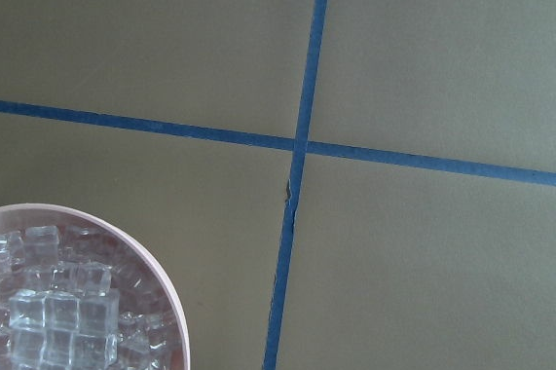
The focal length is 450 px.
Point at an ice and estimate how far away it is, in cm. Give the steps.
Location: (61, 305)
Edges: (61, 292), (61, 328)
Apparent size = 328 − 292 = 36 px
True size ≈ 2.5 cm
Distance from the camera = focal length × true size ÷ apparent size = 450 × 2.5 ÷ 36 = 31.2 cm
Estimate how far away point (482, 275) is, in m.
0.359
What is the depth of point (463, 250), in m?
0.360
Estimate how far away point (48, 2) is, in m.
0.392
